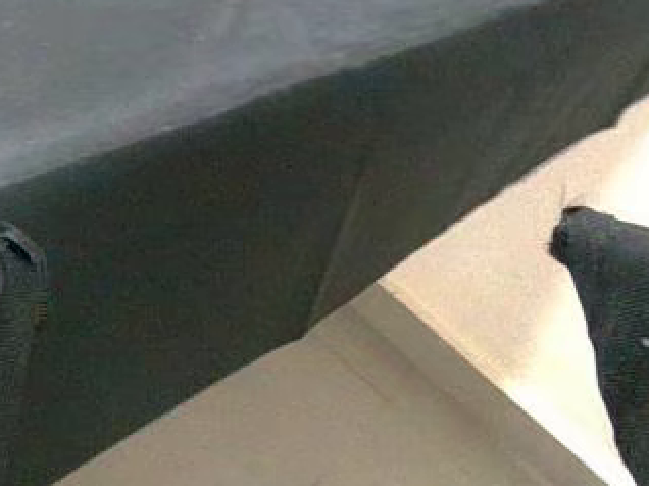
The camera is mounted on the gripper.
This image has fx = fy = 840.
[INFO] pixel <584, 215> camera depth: 108 mm
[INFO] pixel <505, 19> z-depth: 298 mm
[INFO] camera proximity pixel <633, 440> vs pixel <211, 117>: pixel <633, 440>
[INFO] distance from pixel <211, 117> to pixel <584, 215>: 114 mm
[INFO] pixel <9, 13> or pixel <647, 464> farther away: pixel <9, 13>
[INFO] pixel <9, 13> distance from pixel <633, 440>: 165 mm
